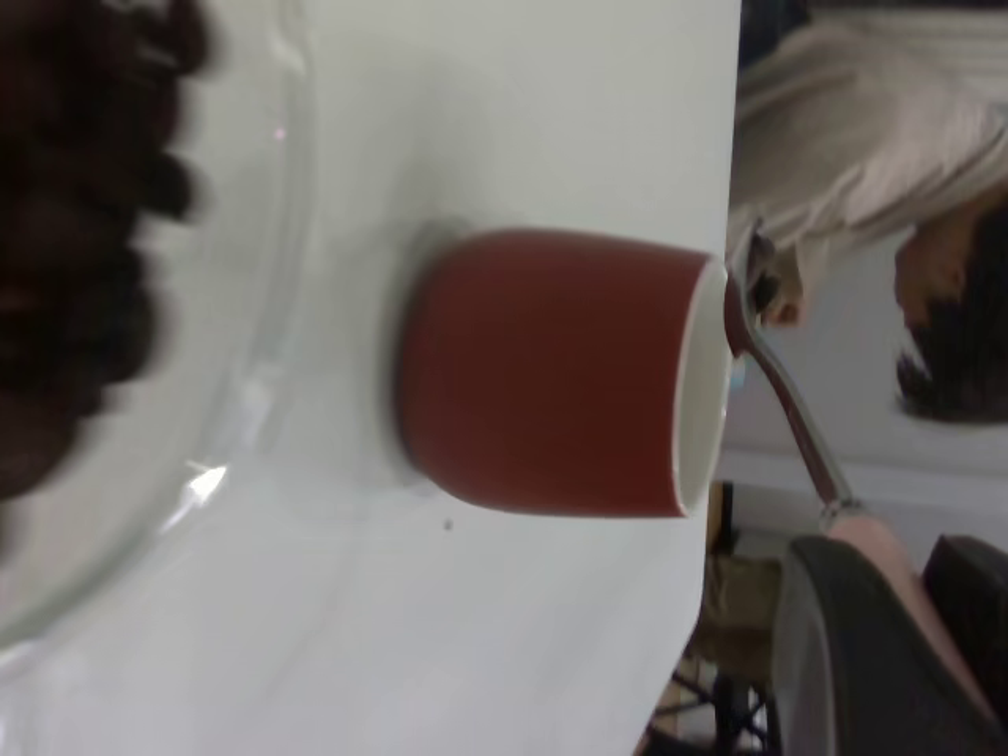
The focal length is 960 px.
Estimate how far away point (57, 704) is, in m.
0.19
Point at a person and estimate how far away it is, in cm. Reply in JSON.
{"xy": [882, 140], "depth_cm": 90.0}
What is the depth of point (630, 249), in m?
0.29
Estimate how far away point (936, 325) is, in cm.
103.7
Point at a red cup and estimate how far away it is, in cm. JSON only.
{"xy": [544, 372], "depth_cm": 27.1}
